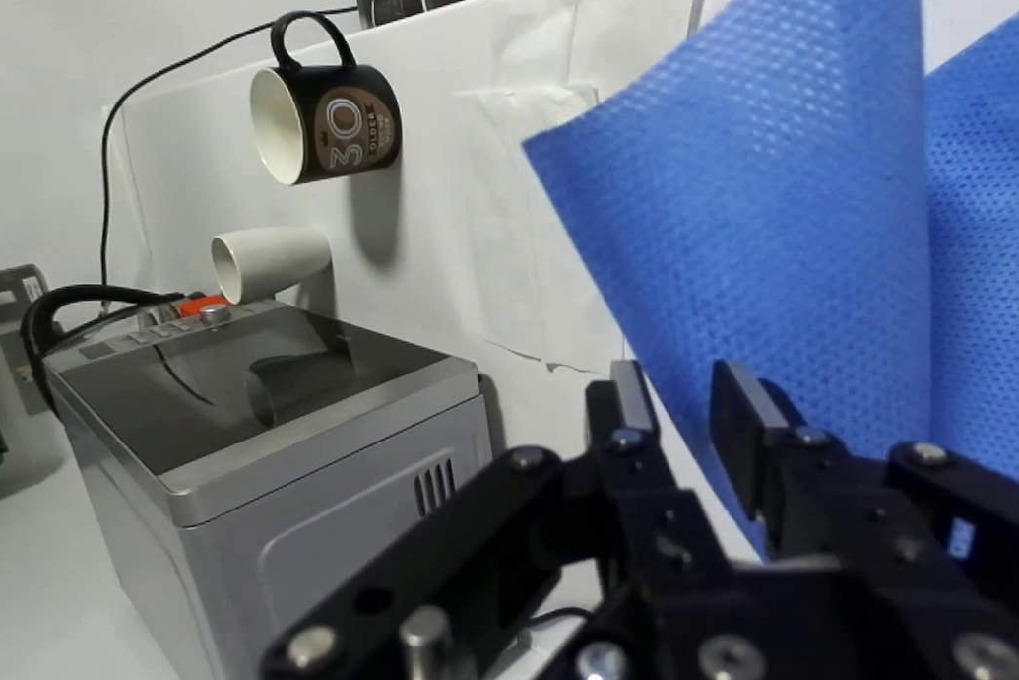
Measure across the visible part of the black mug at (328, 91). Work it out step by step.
Real size ≈ 11.1 cm
Edges: (250, 106), (387, 81)
Apparent size = sqrt((387 - 250)^2 + (106 - 81)^2) = 139 px
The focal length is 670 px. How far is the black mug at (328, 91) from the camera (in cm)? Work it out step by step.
Depth = focal length * real size / apparent size = 670 * 11.1 / 139 = 53.5 cm
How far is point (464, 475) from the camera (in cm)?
55.0
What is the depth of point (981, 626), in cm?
7.3
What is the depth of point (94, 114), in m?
1.120
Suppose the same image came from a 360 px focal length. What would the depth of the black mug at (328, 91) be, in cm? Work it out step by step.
Depth = focal length * real size / apparent size = 360 * 11.1 / 139 = 28.7 cm
